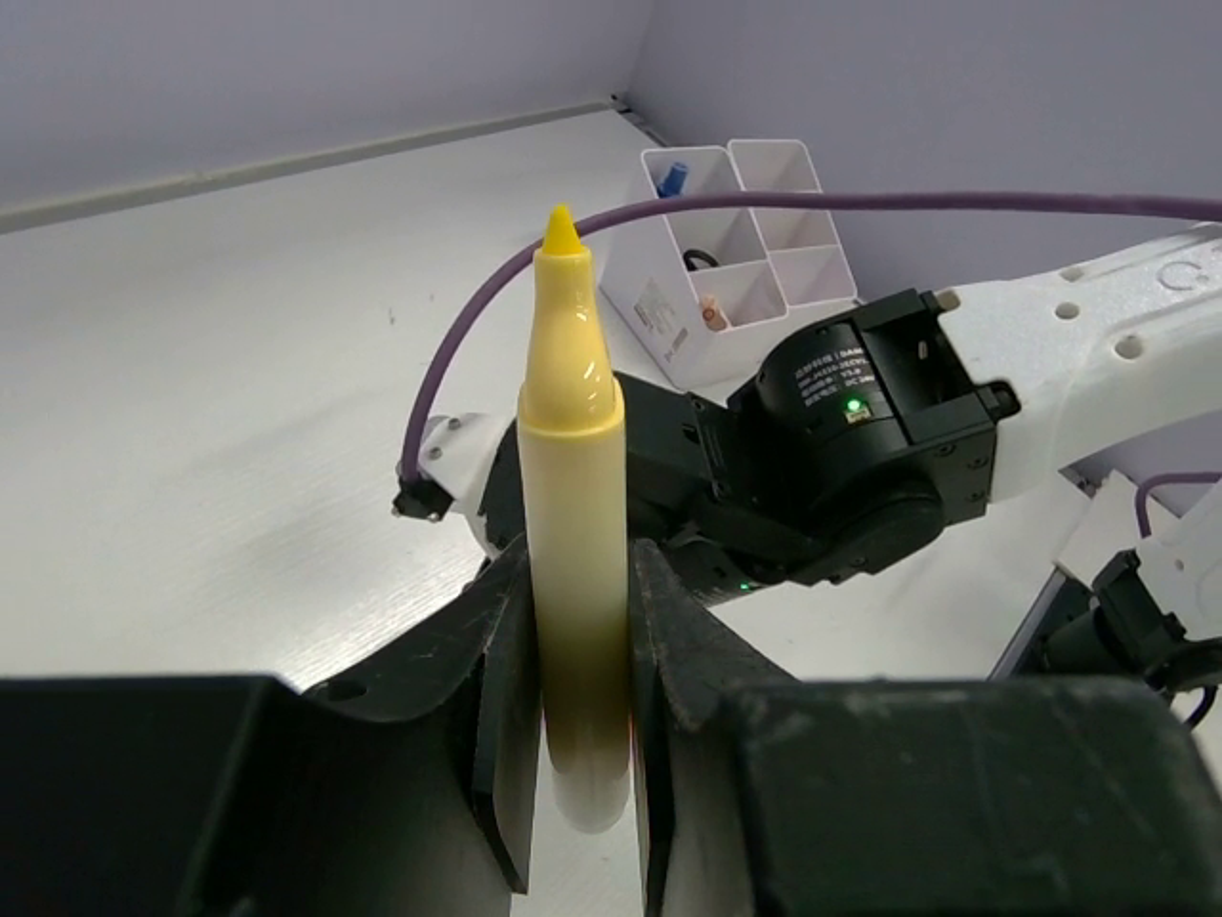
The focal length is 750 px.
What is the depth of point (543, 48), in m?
0.814
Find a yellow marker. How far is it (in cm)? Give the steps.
Location: (573, 478)
Opposite edges: (525, 518), (624, 517)
Size in pixels = sqrt((624 - 525)^2 + (518 - 517)^2) = 99 px
Actual size: about 1.4 cm
Depth = focal length * actual size / size in pixels = 750 * 1.4 / 99 = 10.6 cm
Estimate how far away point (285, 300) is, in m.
0.563
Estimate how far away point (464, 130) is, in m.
0.792
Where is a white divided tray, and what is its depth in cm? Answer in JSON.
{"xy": [783, 172], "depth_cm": 71.3}
